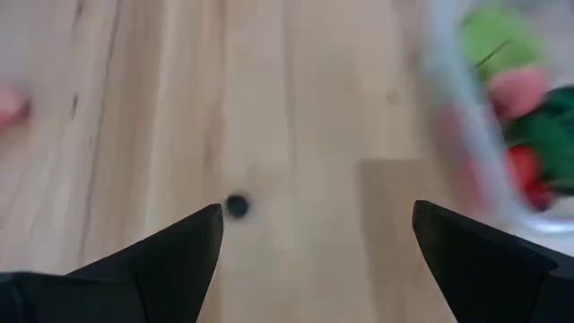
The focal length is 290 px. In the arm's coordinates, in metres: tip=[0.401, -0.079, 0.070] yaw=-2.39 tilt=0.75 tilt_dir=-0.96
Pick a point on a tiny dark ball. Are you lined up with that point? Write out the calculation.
Tiny dark ball: at (237, 206)
Where the gripper would land if lowered vertically: (291, 241)
Offset right in the image ~ -0.034 m
Offset up in the image ~ 0.021 m
Image right, in the arm's axes = (cos(yaw), sin(yaw)) = (cos(-2.39), sin(-2.39)) = (-0.731, -0.683)
Image up, in the arm's axes = (-sin(yaw), cos(yaw)) = (0.683, -0.731)
Move = offset right * image right + offset up * image up = -0.034 * (-0.731, -0.683) + 0.021 * (0.683, -0.731) = (0.039, 0.008) m
Goal = tip + move = (0.401, -0.079) + (0.039, 0.008) = (0.440, -0.071) m
Length of the move = sqrt(0.039**2 + 0.008**2) = 0.040 m
Lined up (within 0.02 m)? 0.040 >= 0.02, so no
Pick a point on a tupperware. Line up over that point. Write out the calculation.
Tupperware: at (502, 116)
Where the gripper would land if lowered vertically: (291, 241)
Offset right in the image ~ 0.137 m
Offset up in the image ~ 0.078 m
Image right, in the arm's axes = (cos(yaw), sin(yaw)) = (cos(-2.39), sin(-2.39)) = (-0.731, -0.683)
Image up, in the arm's axes = (-sin(yaw), cos(yaw)) = (0.683, -0.731)
Move = offset right * image right + offset up * image up = 0.137 * (-0.731, -0.683) + 0.078 * (0.683, -0.731) = (-0.047, -0.151) m
Goal = tip + move = (0.401, -0.079) + (-0.047, -0.151) = (0.354, -0.230) m
Length of the move = sqrt((-0.047)**2 + (-0.151)**2) = 0.158 m
Lined up before the move (within 0.02 m)? 0.158 >= 0.02, so no
